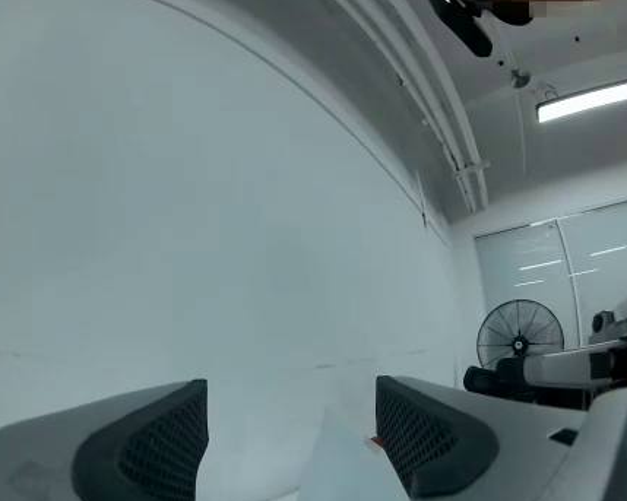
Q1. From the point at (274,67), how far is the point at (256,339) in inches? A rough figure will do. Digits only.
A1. 40

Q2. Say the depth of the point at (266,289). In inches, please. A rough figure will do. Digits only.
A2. 20

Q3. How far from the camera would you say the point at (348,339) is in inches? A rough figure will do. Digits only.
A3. 27

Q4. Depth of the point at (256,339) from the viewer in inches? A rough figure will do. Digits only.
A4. 18

